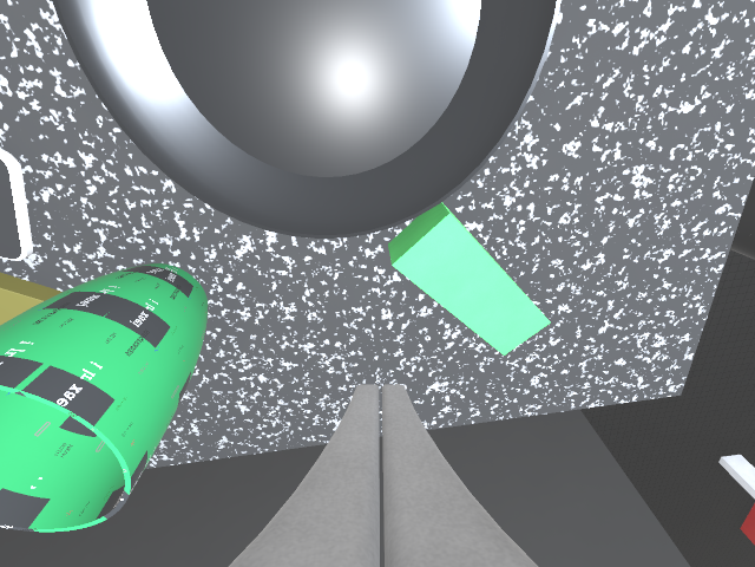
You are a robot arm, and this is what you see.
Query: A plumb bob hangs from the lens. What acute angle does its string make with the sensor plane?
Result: 62 deg
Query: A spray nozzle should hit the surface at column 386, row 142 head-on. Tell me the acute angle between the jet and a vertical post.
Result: 0 deg
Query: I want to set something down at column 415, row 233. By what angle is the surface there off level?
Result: 90 deg
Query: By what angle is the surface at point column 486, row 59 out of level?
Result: 28 deg
